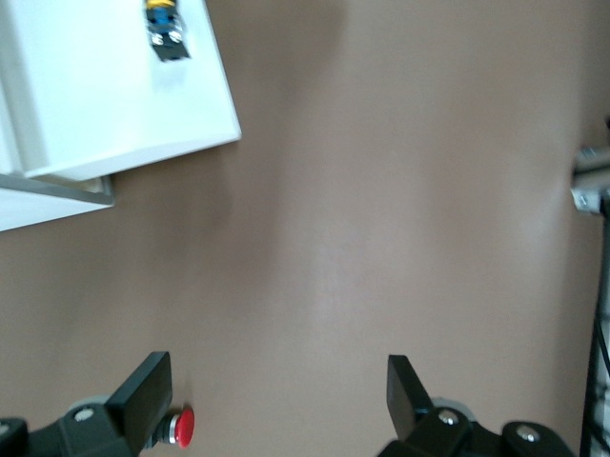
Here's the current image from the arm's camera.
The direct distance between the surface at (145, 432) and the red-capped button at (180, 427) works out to 33.0 cm.
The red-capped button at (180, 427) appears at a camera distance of 40.7 cm.
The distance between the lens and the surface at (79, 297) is 43.3 cm.
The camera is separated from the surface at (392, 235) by 44.8 cm.
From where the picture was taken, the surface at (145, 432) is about 12.5 cm away.
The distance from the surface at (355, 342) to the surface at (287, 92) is 31.3 cm.
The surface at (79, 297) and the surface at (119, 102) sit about 23.3 cm from each other.
